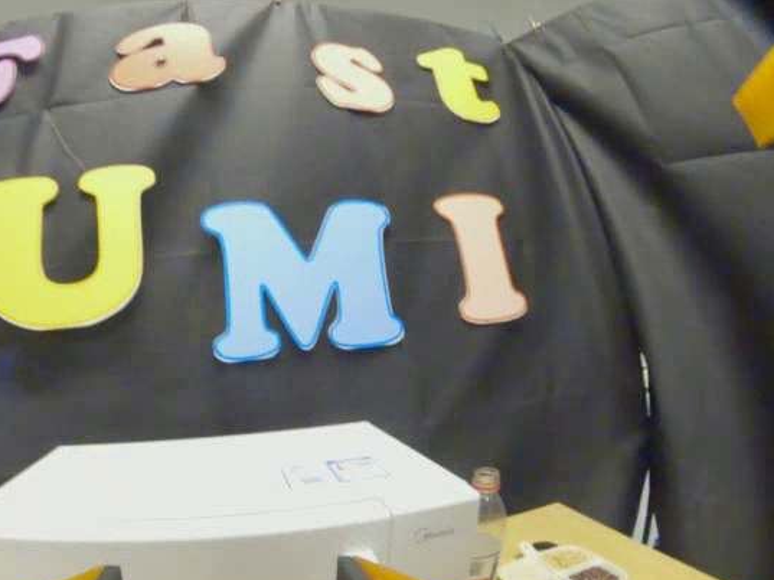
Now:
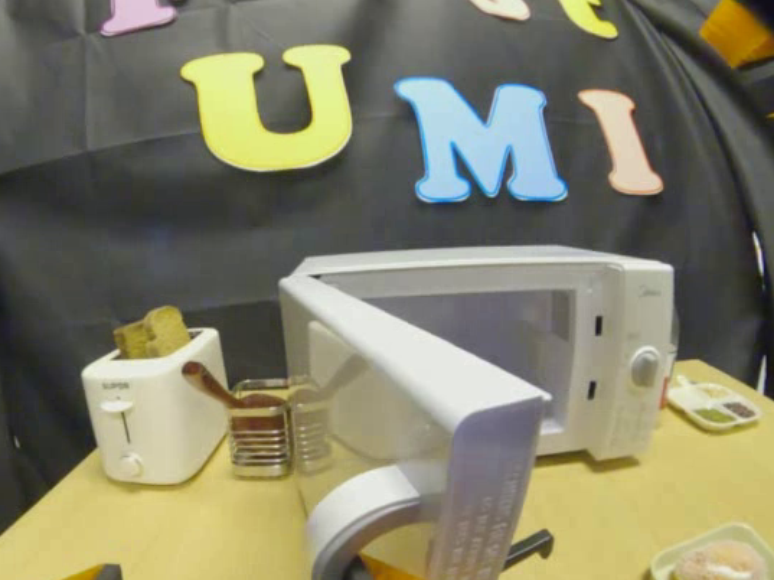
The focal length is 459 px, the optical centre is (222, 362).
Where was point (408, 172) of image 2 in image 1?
[207, 326]
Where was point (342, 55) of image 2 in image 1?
[146, 179]
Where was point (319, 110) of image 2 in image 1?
[107, 253]
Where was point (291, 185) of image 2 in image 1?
[74, 344]
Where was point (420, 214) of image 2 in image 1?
[219, 376]
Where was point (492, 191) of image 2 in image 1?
[308, 342]
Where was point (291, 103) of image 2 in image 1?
[80, 243]
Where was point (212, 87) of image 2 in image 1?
out of view
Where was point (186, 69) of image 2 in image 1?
out of view
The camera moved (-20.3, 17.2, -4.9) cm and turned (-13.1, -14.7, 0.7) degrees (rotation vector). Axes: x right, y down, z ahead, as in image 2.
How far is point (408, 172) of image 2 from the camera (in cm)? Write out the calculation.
In image 1: (207, 326)
Lens distortion: too large to triangulate
Depth ~ 77.6 cm
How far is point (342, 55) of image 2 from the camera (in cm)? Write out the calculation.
In image 1: (146, 179)
Lens distortion: too large to triangulate
Depth ~ 73.8 cm
